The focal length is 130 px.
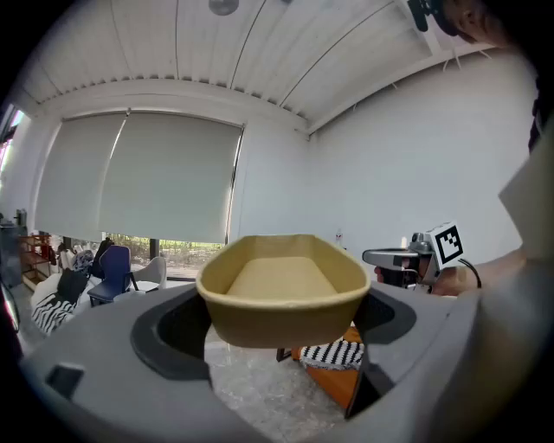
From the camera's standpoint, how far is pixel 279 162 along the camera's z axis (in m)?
1.666

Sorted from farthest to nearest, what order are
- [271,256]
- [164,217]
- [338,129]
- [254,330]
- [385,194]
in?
[338,129] → [164,217] → [385,194] → [271,256] → [254,330]

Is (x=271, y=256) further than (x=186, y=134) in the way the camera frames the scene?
No

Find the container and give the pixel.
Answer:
(281,290)

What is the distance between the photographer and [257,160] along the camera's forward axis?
1.529 metres

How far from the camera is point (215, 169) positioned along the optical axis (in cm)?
147.4

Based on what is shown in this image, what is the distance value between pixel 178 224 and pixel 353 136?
7.391 ft

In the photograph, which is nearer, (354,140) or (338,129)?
(354,140)

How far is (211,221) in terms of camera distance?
1464 millimetres

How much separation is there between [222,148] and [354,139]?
161.7 cm

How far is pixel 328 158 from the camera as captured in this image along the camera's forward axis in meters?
1.560

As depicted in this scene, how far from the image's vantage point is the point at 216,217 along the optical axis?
4.897 feet

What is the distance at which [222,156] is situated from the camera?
1506 millimetres

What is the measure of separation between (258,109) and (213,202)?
135.4 cm

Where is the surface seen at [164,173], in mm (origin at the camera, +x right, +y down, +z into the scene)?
(-1333, -546, 1187)

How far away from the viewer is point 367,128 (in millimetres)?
1078

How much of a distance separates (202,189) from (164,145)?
761 millimetres

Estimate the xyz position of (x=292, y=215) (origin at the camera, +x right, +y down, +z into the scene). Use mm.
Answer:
(183, -71, 1752)
